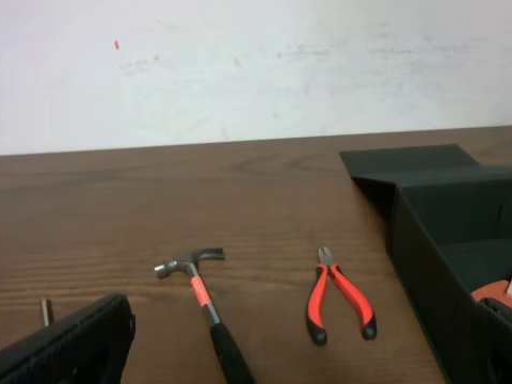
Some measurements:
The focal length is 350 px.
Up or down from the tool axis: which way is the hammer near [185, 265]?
In the gripper's own frame, the vertical direction toward the hammer near [185, 265] is down.
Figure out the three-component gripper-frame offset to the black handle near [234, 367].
About 4.9 centimetres left, 15.1 centimetres down and 9.7 centimetres forward.
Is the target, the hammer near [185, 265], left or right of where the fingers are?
The hammer near [185, 265]? left.
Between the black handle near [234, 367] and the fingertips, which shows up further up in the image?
The fingertips are further up in the image.
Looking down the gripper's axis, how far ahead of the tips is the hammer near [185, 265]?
Roughly 20.4 centimetres ahead of the tips.
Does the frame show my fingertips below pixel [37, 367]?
No.
